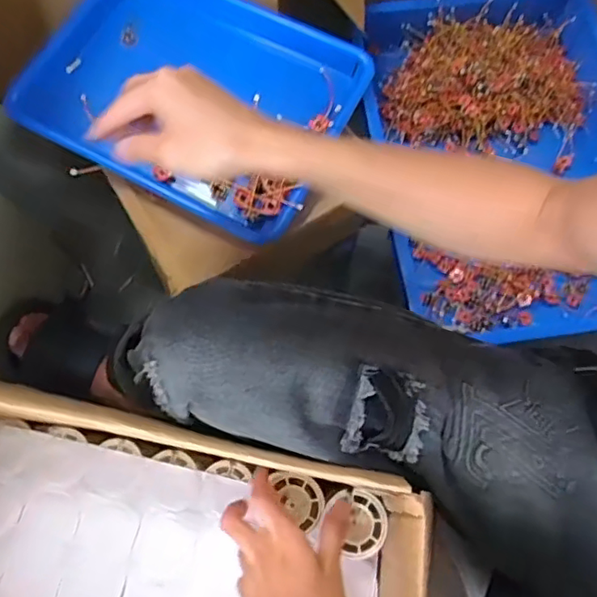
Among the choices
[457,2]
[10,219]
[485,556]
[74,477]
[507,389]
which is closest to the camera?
[507,389]

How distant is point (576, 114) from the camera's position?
0.973 metres

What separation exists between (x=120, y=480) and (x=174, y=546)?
81mm

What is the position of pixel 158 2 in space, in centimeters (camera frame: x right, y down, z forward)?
(-16.5, -34.7, 66.1)

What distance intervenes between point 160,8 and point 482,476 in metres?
0.602

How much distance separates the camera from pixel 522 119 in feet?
3.188

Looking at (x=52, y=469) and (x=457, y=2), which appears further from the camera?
(x=457, y=2)

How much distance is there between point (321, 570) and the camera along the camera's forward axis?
0.441m

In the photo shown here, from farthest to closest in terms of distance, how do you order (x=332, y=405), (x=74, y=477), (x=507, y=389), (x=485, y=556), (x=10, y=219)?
(x=10, y=219) > (x=74, y=477) > (x=485, y=556) > (x=507, y=389) > (x=332, y=405)

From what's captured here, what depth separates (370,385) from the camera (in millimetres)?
395

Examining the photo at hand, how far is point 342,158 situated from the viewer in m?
0.405

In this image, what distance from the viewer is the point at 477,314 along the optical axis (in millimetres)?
878

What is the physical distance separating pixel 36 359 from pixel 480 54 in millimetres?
840

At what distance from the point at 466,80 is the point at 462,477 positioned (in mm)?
745

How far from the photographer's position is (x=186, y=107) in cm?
38.3

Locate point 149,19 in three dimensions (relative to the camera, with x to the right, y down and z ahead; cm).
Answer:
(-17.7, -33.0, 66.9)

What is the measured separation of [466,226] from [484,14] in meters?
0.753

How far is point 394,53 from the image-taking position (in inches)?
40.86

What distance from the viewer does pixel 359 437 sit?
1.313 feet

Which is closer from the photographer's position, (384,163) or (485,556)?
(384,163)

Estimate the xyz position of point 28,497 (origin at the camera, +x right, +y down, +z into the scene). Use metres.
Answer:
(-0.260, 0.192, 0.560)

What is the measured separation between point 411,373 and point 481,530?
0.522 ft
